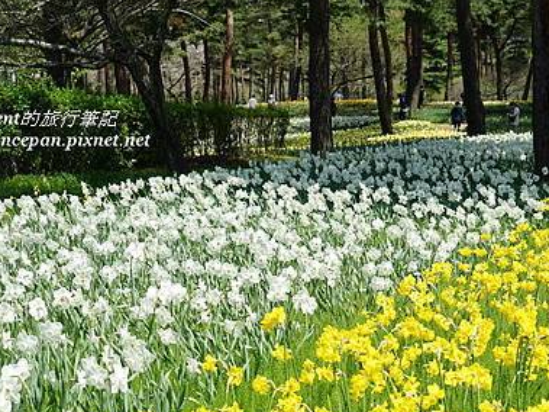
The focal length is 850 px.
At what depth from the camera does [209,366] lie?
3290mm

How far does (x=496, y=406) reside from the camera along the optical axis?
9.31 feet

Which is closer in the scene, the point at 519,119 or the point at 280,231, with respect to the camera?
the point at 280,231

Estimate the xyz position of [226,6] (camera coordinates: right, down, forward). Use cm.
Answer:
(-195, -822, 3580)

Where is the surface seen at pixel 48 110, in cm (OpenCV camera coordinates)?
(-406, -170, 1579)

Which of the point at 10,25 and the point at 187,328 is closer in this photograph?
the point at 187,328

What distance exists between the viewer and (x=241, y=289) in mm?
5204

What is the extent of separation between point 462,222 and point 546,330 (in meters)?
4.18

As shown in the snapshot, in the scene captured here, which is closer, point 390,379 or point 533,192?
point 390,379

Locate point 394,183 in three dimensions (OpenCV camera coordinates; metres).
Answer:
(1.35, -0.25, 9.51)

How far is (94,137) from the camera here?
54.0 ft

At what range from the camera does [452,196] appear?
759cm

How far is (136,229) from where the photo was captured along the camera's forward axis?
23.1ft

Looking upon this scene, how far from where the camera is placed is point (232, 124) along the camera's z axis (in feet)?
68.8

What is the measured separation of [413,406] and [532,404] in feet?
3.58

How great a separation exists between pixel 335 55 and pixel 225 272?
60.4 metres

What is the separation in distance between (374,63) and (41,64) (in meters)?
18.8

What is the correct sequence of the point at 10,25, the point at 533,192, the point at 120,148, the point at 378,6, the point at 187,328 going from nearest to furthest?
the point at 187,328
the point at 533,192
the point at 10,25
the point at 120,148
the point at 378,6

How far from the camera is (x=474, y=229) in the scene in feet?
23.7

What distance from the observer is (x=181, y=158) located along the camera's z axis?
14.8 meters

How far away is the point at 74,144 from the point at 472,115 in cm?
1017

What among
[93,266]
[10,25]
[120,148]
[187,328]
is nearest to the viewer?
[187,328]

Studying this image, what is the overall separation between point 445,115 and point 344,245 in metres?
36.1
